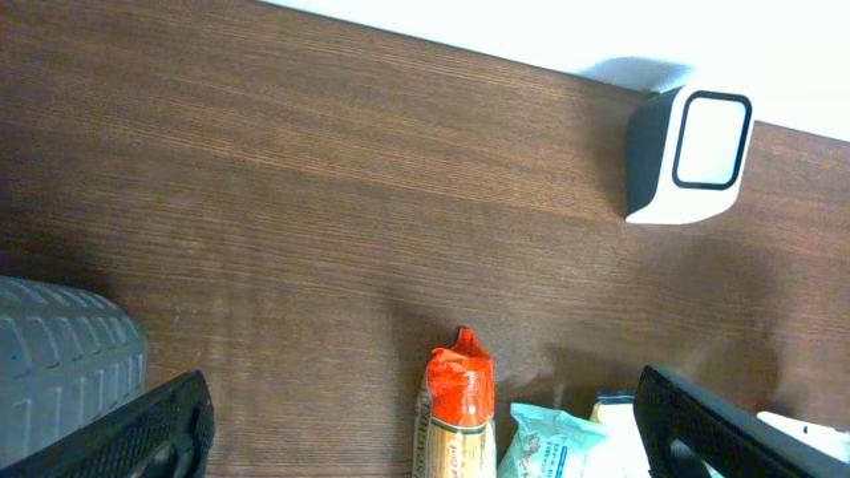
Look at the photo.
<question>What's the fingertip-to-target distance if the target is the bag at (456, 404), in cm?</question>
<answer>25.5 cm</answer>
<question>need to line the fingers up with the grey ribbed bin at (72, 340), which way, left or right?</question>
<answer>Left</answer>
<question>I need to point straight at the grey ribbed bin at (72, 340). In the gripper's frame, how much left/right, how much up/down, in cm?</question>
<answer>19.2 cm to the left / 7.9 cm down</answer>
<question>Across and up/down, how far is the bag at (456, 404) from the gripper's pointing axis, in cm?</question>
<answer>2.3 cm to the right / 18.8 cm down</answer>
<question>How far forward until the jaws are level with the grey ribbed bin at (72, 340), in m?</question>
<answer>0.112 m</answer>
